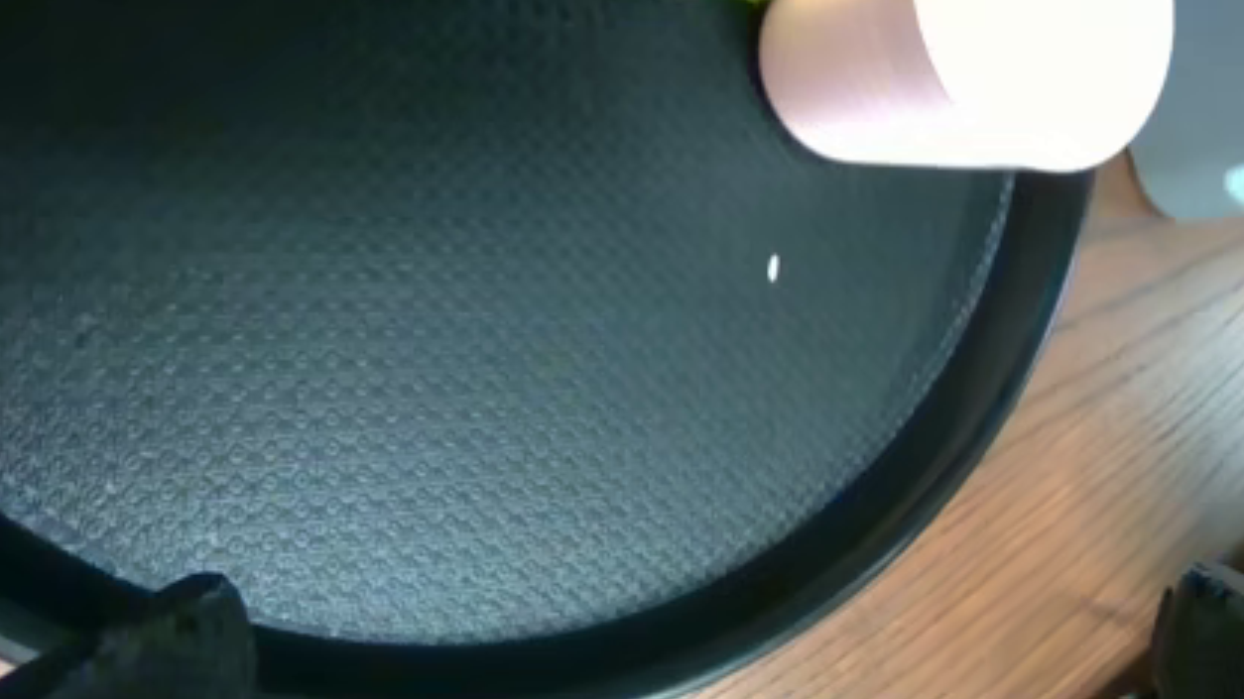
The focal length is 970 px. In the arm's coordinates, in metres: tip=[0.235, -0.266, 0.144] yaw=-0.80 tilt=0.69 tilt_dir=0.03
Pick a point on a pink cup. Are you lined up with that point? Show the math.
Pink cup: pixel (968, 37)
Where the gripper would land if it went straight down: (395, 435)
Offset right in the picture ≈ 0.096 m
Offset up in the picture ≈ 0.086 m
Picture right, in the arm's axes = (cos(yaw), sin(yaw)) = (cos(-0.80), sin(-0.80)) = (0.697, -0.717)
Picture up, in the arm's axes = (-sin(yaw), cos(yaw)) = (0.717, 0.697)
Move = offset right × picture right + offset up × picture up = 0.096 × (0.697, -0.717) + 0.086 × (0.717, 0.697) = (0.129, -0.009) m
Goal = tip + move = (0.235, -0.266) + (0.129, -0.009) = (0.364, -0.275) m
Length of the move = √(0.129² + (-0.009)²) = 0.129 m
Lined up (within 0.02 m)? 0.129 ≥ 0.02, so no
